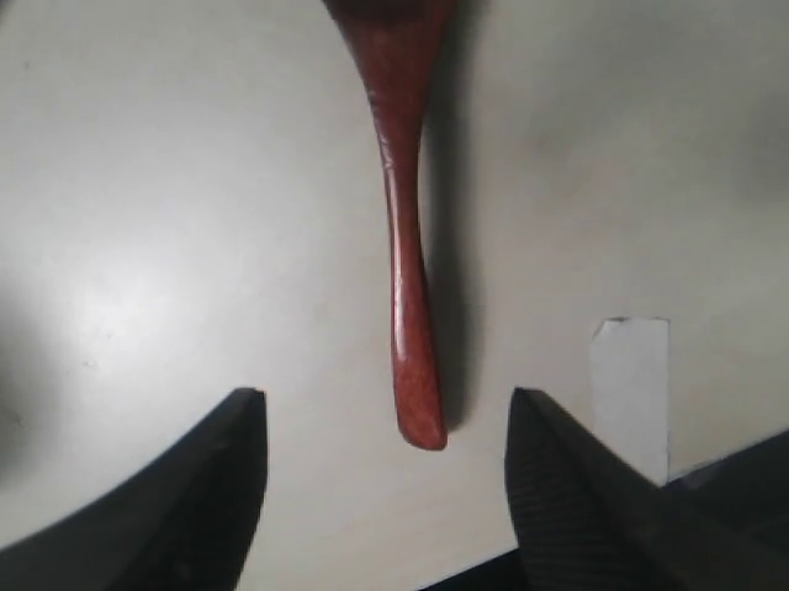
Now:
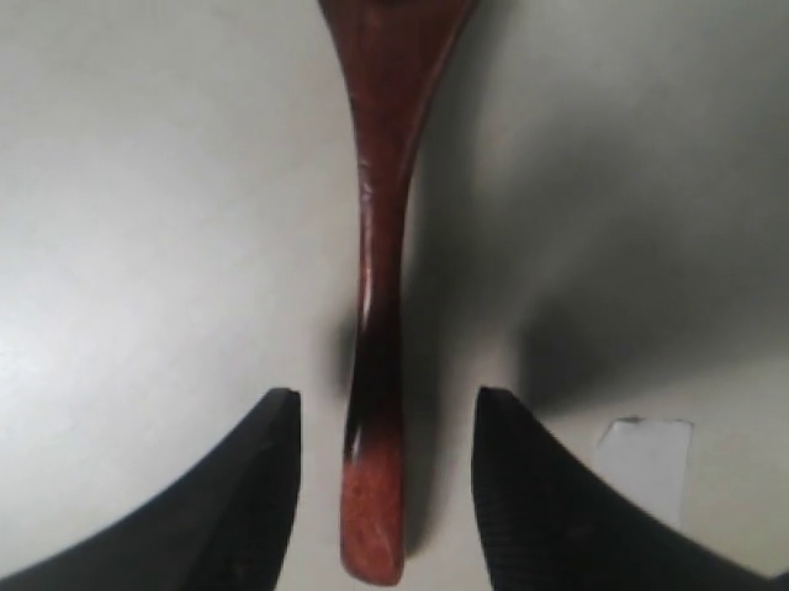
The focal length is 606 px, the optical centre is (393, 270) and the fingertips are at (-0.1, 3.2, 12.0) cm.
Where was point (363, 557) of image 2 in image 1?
[414, 427]
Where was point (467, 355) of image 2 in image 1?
[479, 266]
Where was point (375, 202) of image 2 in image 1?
[394, 170]
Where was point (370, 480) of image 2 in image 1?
[412, 369]
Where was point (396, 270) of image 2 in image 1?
[415, 219]
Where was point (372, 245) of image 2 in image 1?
[396, 201]
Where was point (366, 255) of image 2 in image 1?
[392, 209]
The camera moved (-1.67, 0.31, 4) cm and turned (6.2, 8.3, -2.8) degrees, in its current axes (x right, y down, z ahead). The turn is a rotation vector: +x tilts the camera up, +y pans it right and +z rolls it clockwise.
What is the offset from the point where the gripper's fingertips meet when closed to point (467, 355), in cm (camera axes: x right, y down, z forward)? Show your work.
Match in image 1: (479, 266)
Lens distortion: small
With the camera's turn undone = (479, 266) rotated by (-6.2, -8.3, 2.8) degrees = (389, 334)
Disparity in x = 389 - 467 = -78 px
Pixels from centre = 389 - 393 = -4 px
Depth = (focal length · move right - pixels from centre · move ahead) / disparity = (606 · (-1.67) - (-4) · 4) / (-78) = (-1012.02 - (-16)) / (-78) = -996.02 / (-78) = 12.8 cm
Right of the camera = (x - centre x) · depth / focal length = (467 - 393) · 12.8 / 606 = 1.6 cm
Down from the camera = (y - centre y) · depth / focal length = (355 - 270) · 12.8 / 606 = 1.8 cm
From the fingertips = (right, down, depth) - fingertips = (1.6, 1.8, 12.8) - (-0.1, 3.2, 12.0) = (1.7, -1.4, 0.8) cm
Is that point where the fingertips would close? maybe
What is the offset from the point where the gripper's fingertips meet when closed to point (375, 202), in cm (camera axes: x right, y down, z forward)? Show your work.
Match in image 1: (394, 170)
Lens distortion: small
With the camera's turn undone = (394, 170) rotated by (-6.2, -8.3, 2.8) degrees = (309, 234)
Disparity in x = 309 - 375 = -66 px
Pixels from centre = 309 - 393 = -84 px
Depth = (focal length · move right - pixels from centre · move ahead) / disparity = (606 · (-1.67) - (-84) · 4) / (-66) = (-1012.02 - (-336)) / (-66) = -676.02 / (-66) = 10.2 cm
Right of the camera = (x - centre x) · depth / focal length = (375 - 393) · 10.2 / 606 = -0.3 cm
Down from the camera = (y - centre y) · depth / focal length = (202 - 270) · 10.2 / 606 = -1.1 cm
From the fingertips = (right, down, depth) - fingertips = (-0.3, -1.1, 10.2) - (-0.1, 3.2, 12.0) = (-0.2, -4.3, -1.8) cm
Is that point where the fingertips would close? no
